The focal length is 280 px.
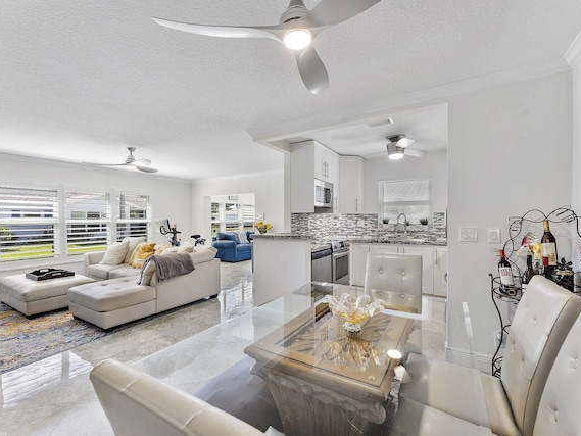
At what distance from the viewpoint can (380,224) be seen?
5.50 metres

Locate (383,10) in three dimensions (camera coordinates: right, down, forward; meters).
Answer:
(0.51, -1.15, 1.53)

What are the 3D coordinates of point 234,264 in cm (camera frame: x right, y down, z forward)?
(-152, 127, 749)

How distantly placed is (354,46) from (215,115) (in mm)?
1803

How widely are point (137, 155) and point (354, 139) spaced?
3.87m

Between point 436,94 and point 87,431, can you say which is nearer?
point 87,431

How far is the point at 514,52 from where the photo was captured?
6.33 ft

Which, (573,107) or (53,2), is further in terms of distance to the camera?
(573,107)

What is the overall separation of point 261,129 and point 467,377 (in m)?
3.16

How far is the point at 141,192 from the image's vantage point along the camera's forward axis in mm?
6950

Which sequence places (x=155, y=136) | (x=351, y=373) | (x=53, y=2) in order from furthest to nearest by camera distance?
(x=155, y=136)
(x=53, y=2)
(x=351, y=373)

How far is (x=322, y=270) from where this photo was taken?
3.94 metres

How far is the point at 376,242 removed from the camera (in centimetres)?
389

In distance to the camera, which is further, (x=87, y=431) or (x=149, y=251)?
(x=149, y=251)

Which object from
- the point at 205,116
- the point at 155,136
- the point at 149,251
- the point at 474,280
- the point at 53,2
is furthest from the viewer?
the point at 149,251

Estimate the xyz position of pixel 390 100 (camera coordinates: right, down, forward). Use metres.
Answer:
(0.96, -1.13, 2.66)

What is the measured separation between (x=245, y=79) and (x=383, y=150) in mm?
3218

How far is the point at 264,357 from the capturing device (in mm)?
1380

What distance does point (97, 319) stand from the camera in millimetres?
3078

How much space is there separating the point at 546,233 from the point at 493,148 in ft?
2.57

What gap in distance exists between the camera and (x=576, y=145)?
1.96 meters

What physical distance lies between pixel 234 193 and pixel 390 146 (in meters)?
4.91

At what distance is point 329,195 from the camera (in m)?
4.65
